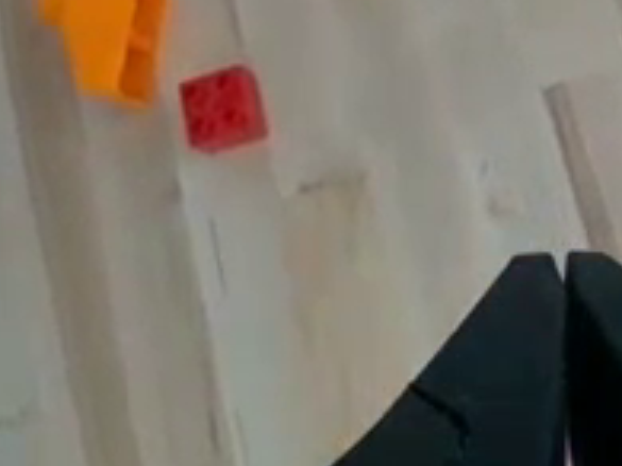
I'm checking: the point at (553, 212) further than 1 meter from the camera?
No.
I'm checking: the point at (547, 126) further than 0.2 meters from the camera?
Yes.
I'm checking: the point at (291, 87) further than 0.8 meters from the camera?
No.
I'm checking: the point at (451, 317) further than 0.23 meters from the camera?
Yes.
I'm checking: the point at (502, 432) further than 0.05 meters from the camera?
Yes.
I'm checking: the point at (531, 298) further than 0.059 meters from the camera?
Yes.
